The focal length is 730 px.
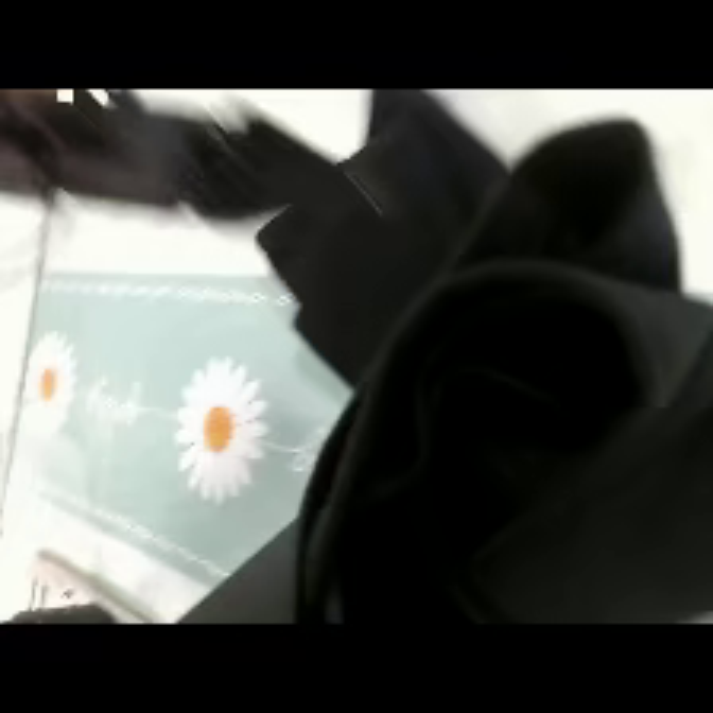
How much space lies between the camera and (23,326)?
912 millimetres

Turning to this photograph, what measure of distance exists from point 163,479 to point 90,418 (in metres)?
0.153

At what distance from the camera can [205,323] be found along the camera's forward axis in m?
0.652

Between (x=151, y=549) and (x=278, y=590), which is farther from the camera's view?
(x=151, y=549)

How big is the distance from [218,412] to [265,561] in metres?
0.472

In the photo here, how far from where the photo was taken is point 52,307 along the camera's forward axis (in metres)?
0.862

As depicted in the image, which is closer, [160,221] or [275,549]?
[275,549]

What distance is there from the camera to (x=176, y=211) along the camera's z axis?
0.699 metres

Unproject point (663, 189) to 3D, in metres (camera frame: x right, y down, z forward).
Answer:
(0.184, -0.108, 0.382)

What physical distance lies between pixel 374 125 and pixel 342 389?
0.625 feet

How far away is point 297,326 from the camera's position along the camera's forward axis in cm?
54.5

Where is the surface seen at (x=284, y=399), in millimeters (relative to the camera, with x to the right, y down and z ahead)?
(-19, 3, 572)

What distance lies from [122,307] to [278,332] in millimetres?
242

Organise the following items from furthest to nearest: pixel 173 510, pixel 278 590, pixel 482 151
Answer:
pixel 173 510, pixel 482 151, pixel 278 590

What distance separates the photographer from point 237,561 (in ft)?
1.952

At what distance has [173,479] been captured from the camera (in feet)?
2.189

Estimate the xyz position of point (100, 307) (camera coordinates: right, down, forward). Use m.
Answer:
(-0.225, -0.096, 0.785)

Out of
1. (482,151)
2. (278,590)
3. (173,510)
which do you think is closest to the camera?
(278,590)

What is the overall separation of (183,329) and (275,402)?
149 millimetres

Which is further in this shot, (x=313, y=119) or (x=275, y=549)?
(x=313, y=119)

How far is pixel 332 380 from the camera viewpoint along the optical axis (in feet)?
1.763

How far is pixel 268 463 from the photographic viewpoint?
0.578m

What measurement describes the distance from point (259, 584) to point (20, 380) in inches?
32.83
